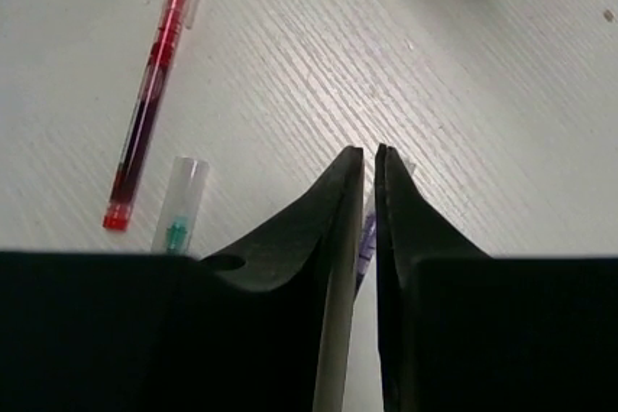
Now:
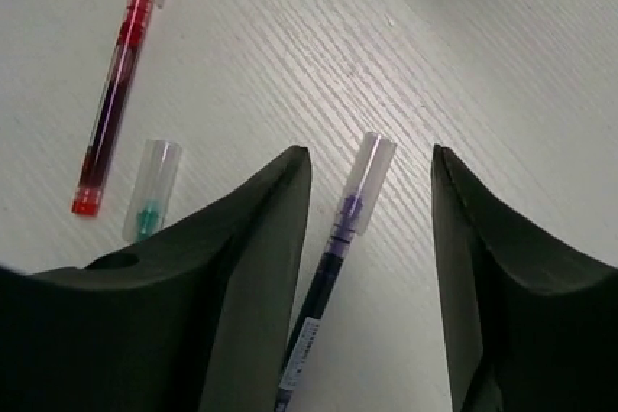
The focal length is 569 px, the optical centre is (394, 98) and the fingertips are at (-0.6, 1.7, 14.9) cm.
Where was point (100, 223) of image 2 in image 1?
[129, 237]
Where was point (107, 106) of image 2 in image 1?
[138, 124]
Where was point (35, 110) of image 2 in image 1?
[67, 127]
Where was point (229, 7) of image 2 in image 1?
[255, 30]
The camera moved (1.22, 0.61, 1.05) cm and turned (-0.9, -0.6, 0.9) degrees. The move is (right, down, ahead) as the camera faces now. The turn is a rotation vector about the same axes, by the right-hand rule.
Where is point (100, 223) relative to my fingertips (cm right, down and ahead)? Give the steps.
Match in image 1: (129, 237)
Lens distortion: small
Corrected for the turn = (129, 237) rotated by (0.9, 0.6, -0.9) degrees = (139, 231)
Parallax in x = 139 − 100 = 39 px
Pixels from centre = 139 − 394 = -255 px
Depth = (focal length × move right − pixels from centre × move ahead) / parallax = (569 × 1.22 − (-255) × 1.05) / 39 = (694.18 − (-267.75)) / 39 = 961.93 / 39 = 24.7 cm
Right of the camera ≈ -12.9 cm
Down from the camera ≈ 5.5 cm
From the fingertips = (right, down, depth) − fingertips = (-12.9, 5.5, 24.7) − (-0.6, 1.7, 14.9) = (-12.3, 3.8, 9.8) cm
Would closing now pinch that exact spot? no
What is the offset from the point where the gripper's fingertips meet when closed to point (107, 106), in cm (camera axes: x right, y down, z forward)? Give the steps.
Match in image 1: (138, 124)
Lens distortion: small
Corrected for the turn = (138, 124) rotated by (0.9, 0.6, -0.9) degrees = (146, 119)
Parallax in x = 146 − 107 = 39 px
Pixels from centre = 146 − 394 = -248 px
Depth = (focal length × move right − pixels from centre × move ahead) / parallax = (569 × 1.22 − (-248) × 1.05) / 39 = (694.18 − (-260.4)) / 39 = 954.58 / 39 = 24.5 cm
Right of the camera = (x − centre x) × depth / focal length = (107 − 394) × 24.5 / 569 = -12.4 cm
Down from the camera = (y − centre y) × depth / focal length = (106 − 98) × 24.5 / 569 = 0.3 cm
From the fingertips = (right, down, depth) − fingertips = (-12.4, 0.3, 24.5) − (-0.6, 1.7, 14.9) = (-11.8, -1.4, 9.6) cm
Would closing now pinch that exact spot? no
